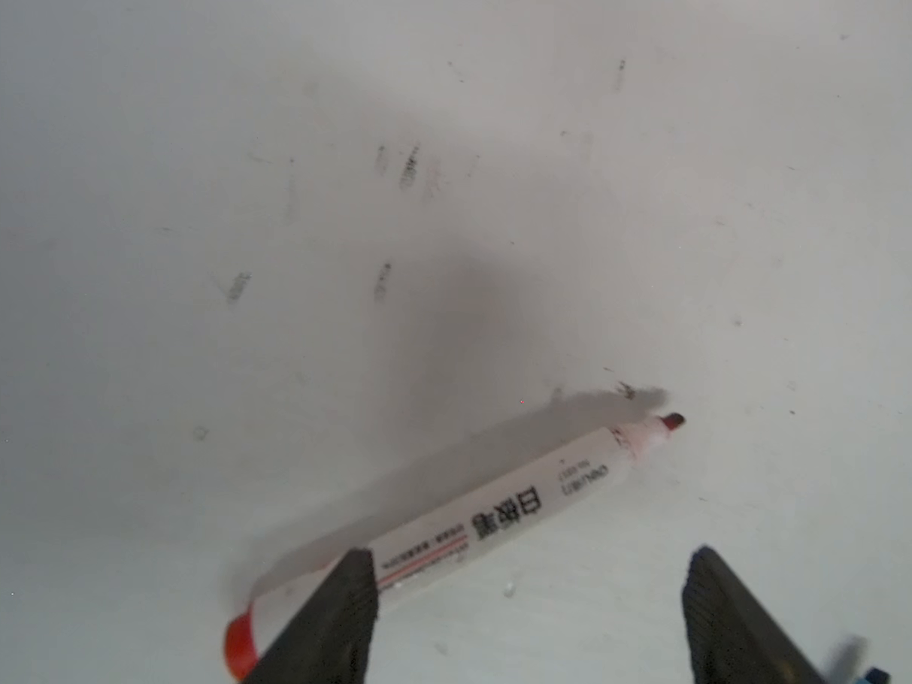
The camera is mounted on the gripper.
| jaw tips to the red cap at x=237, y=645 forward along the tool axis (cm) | 1.0 |
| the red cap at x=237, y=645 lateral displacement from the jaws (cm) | left by 6.7 |
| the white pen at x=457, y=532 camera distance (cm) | 13.3 |
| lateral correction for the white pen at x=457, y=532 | left |
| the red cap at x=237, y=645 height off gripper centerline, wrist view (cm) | down by 3.6 |
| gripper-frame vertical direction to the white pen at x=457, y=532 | down |
